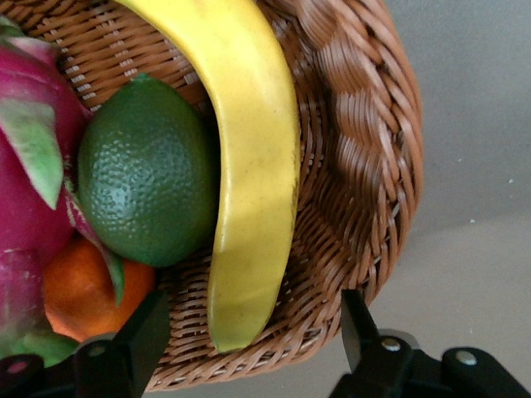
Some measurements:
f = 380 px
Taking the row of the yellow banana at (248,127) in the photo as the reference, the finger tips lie below it.
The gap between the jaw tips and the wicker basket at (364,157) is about 8 cm.
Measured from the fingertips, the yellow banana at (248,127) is 8 cm away.
